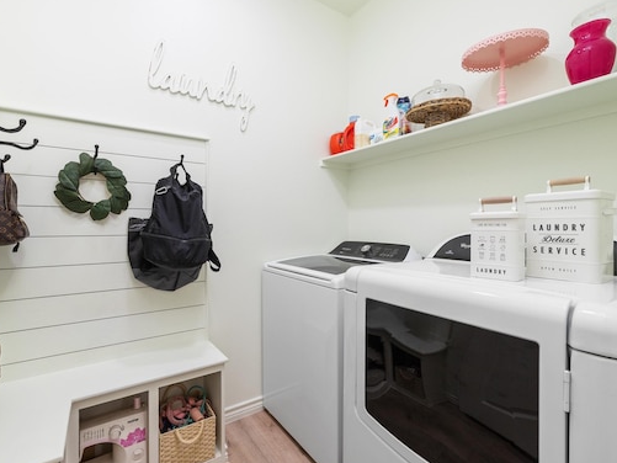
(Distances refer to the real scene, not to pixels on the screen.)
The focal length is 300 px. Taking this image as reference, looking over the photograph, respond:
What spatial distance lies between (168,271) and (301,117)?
1.33m

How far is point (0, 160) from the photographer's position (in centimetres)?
100

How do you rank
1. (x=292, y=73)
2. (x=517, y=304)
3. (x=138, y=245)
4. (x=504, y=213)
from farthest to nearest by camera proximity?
(x=292, y=73) > (x=138, y=245) > (x=504, y=213) > (x=517, y=304)

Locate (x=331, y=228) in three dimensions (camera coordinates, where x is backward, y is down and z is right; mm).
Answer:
(-2230, -26, 158)

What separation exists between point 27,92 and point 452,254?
2090 millimetres

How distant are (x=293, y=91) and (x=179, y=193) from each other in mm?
1119

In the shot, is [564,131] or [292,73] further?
[292,73]

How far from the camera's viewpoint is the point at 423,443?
0.99m

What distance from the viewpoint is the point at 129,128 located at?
4.67 feet

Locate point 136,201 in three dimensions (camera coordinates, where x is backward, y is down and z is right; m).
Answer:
(-1.45, -0.16, -0.89)

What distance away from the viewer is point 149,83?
4.88 feet

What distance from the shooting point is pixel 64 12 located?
127 cm

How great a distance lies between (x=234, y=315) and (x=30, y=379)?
3.19ft

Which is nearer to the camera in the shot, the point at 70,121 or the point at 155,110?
the point at 70,121

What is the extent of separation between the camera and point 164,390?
1.54 metres

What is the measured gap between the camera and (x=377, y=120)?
6.89 ft

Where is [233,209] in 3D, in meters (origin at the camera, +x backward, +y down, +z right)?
(-1.76, -0.13, -0.46)

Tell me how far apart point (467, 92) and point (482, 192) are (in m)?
0.54

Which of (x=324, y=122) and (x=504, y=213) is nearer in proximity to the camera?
(x=504, y=213)

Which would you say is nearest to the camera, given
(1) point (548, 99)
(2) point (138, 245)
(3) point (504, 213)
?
(3) point (504, 213)

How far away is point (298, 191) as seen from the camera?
2.04 m

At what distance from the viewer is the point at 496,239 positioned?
0.98 metres

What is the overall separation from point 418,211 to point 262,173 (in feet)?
3.24
